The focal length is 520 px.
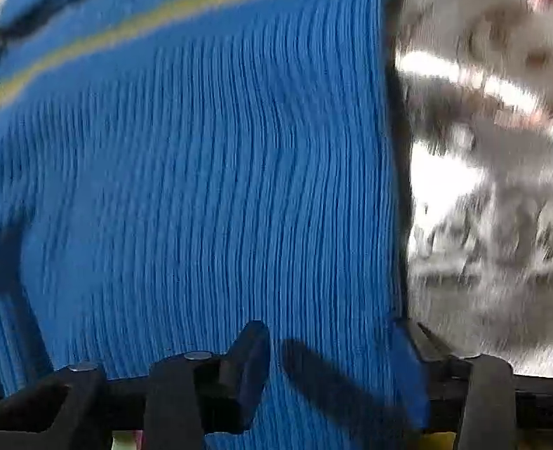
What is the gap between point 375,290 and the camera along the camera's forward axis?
6.27 inches

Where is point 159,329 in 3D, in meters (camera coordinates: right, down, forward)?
(-0.045, 0.040, 0.196)

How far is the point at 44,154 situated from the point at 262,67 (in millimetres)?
149

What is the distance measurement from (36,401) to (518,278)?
132mm

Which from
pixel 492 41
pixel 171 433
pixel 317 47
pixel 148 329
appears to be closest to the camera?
pixel 171 433

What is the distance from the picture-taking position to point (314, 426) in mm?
157

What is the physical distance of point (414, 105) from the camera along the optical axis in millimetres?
162

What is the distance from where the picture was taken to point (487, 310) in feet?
0.49

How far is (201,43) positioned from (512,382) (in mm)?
182

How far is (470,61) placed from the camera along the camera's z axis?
0.15m

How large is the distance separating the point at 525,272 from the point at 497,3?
0.303 feet

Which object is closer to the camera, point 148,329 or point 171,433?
point 171,433

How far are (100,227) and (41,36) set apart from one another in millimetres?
191

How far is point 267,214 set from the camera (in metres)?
0.18

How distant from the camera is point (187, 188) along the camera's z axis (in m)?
0.20

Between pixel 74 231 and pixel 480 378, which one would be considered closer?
pixel 480 378

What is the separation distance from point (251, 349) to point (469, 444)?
0.06 meters

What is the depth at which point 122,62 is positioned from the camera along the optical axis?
0.24 metres

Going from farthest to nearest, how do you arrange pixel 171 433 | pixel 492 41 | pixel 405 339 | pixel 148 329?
pixel 148 329 > pixel 492 41 > pixel 405 339 > pixel 171 433

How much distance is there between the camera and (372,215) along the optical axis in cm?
16.0

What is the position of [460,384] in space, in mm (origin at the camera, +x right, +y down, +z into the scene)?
(33, 29, 89)

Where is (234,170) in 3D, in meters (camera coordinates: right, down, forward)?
(-0.016, -0.020, 0.194)
